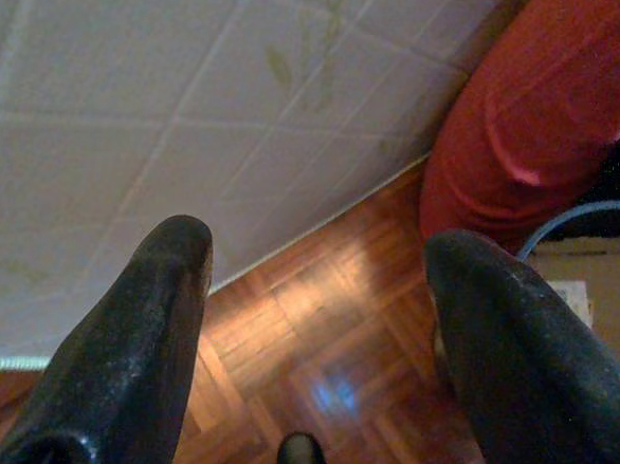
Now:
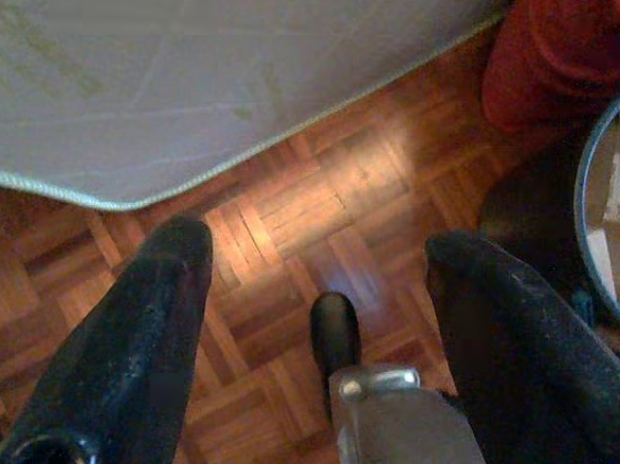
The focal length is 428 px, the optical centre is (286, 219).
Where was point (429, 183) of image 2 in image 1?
[381, 311]
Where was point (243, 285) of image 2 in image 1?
[204, 433]
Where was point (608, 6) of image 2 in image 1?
[500, 167]
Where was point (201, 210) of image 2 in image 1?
hidden
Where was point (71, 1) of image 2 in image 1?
[15, 223]
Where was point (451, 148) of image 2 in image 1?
[398, 275]
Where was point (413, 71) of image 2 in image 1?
[355, 206]
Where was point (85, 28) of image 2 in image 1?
[29, 238]
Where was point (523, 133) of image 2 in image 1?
hidden
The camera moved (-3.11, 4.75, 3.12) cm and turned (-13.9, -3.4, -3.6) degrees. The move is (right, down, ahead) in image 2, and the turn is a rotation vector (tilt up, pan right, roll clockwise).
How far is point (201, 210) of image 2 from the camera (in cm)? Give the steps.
Match in image 1: hidden, so can't triangulate
Estimated depth ≈ 68.1 cm
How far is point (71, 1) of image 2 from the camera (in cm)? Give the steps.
Match in image 1: (15, 223)
Lens distortion: small
Without the rotation = (15, 223) rotated by (13.9, 3.4, 3.6) degrees = (45, 103)
Shift in y = 103 - 1 = 102 px
Pixels from centre = 103 - 219 = -116 px
Depth = (focal length * move down - pixels from centre * move ahead) / shift = (428 * 4.75 - (-116) * 3.12) / 102 = (2033 - (-361.92)) / 102 = 2394.92 / 102 = 23.5 cm
